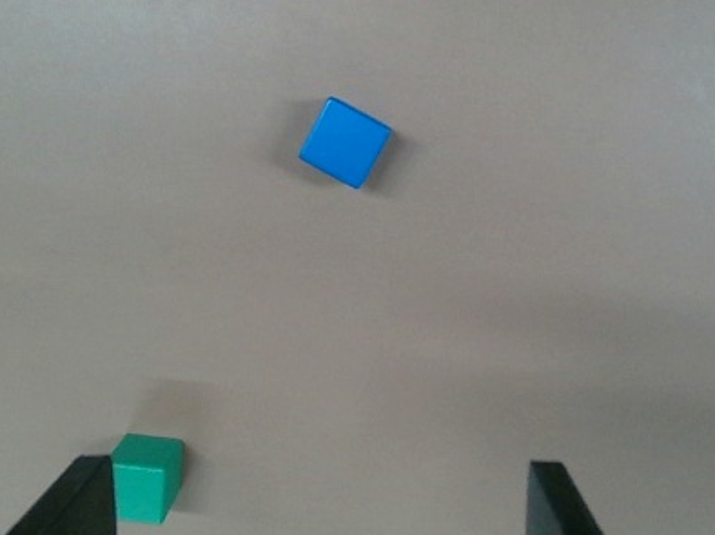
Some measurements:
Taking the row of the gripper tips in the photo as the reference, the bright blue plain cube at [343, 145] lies above it.
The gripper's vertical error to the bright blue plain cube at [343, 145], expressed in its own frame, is 74 millimetres up.
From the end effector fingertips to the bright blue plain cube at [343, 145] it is 355 millimetres.
